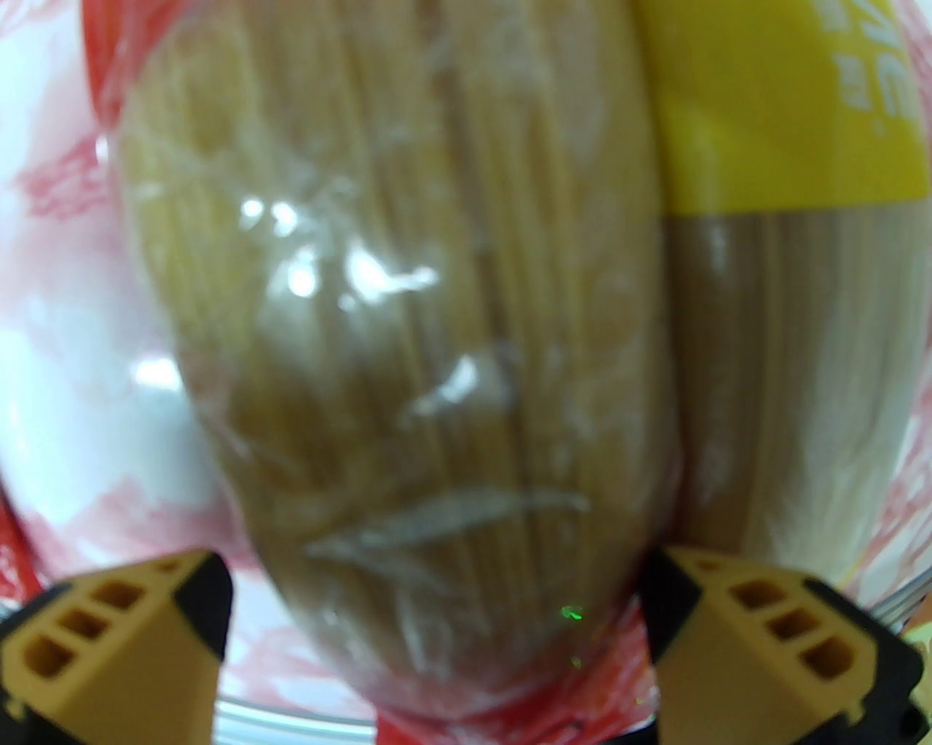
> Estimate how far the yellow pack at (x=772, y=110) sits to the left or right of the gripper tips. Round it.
right: 5 centimetres
